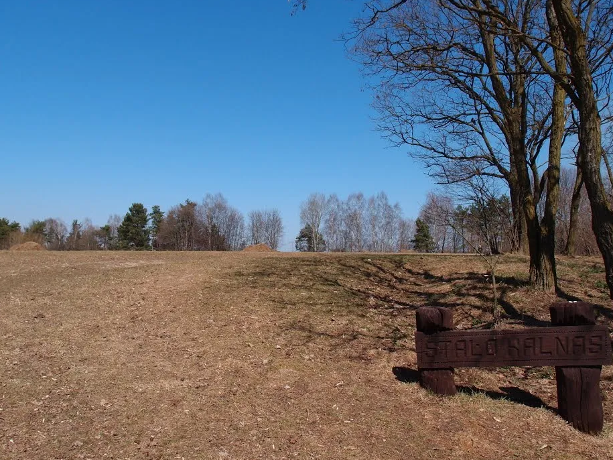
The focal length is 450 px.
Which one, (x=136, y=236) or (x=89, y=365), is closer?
(x=89, y=365)

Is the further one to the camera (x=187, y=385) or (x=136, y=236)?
(x=136, y=236)

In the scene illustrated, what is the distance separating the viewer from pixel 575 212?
1497 cm

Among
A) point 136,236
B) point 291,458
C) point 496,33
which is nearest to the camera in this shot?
point 291,458

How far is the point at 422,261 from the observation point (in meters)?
13.4

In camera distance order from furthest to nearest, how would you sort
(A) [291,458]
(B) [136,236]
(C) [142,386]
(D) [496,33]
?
(B) [136,236] → (D) [496,33] → (C) [142,386] → (A) [291,458]

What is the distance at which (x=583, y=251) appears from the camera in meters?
26.7

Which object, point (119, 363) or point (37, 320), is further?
point (37, 320)

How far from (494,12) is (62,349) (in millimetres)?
8103

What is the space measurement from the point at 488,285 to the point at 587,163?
395 centimetres

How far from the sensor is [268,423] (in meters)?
4.69

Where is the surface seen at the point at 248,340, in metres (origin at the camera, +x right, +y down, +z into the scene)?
(-0.90, 1.72, 6.93)

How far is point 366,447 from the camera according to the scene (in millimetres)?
4273

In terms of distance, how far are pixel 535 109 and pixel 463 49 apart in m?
3.27

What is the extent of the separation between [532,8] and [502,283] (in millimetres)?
5788

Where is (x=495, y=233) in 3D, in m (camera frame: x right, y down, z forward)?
(2.94, 0.05, 7.05)

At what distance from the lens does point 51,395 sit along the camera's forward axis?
16.4 ft

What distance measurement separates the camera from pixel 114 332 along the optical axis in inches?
276

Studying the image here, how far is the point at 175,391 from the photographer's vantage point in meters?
5.27

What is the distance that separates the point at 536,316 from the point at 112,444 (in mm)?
6793

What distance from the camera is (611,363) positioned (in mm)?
4616

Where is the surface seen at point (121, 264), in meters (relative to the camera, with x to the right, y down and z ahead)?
(-5.17, 0.96, 12.35)

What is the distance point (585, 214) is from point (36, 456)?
37.8 meters
